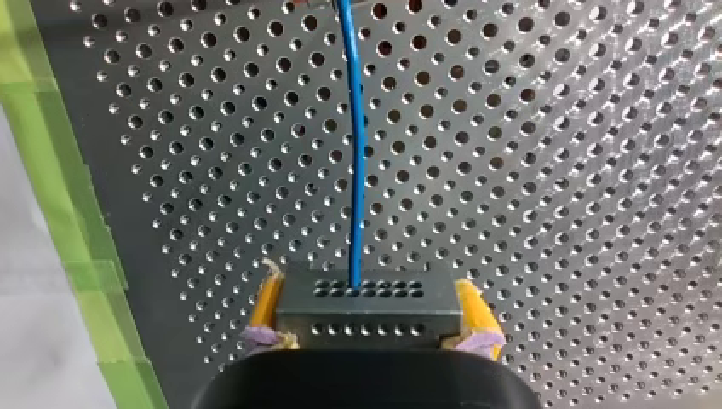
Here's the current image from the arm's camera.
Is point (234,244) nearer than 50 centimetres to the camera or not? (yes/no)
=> yes
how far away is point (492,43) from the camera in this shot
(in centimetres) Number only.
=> 29.5
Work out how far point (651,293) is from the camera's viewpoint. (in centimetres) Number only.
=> 36.5
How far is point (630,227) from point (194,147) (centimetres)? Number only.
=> 29.1
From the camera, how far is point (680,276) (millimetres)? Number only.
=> 361
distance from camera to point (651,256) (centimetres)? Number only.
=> 35.4
